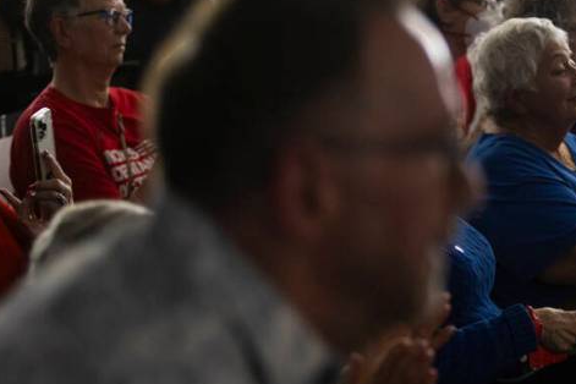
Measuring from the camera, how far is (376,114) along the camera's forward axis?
1.71m

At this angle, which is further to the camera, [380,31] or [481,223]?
[481,223]

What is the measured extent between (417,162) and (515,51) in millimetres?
4371

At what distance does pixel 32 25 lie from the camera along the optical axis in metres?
6.54

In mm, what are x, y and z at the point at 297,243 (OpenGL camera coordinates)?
(5, -28, -1689)

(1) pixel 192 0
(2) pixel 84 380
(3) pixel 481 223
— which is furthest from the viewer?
(1) pixel 192 0

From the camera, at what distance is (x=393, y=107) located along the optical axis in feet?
5.64

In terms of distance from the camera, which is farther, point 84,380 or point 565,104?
point 565,104

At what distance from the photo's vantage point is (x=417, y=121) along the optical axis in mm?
1735

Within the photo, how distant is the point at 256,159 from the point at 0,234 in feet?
12.9

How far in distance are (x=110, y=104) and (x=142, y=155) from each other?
196 mm

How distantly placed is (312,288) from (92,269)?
128 mm

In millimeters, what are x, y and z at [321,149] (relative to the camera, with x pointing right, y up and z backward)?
(17, 22, -1684)

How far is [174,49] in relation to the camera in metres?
1.86

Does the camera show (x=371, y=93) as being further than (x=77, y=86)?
No

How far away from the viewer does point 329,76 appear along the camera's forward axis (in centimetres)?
170

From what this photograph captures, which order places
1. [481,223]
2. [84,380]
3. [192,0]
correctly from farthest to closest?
[192,0], [481,223], [84,380]

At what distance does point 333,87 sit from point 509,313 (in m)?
3.38

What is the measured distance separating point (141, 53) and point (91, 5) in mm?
1787

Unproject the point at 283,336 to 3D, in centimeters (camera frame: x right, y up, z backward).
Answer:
(0, -8, -166)

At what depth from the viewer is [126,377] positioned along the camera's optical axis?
157 cm

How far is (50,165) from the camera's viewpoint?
567 centimetres

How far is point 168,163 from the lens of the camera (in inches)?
68.6
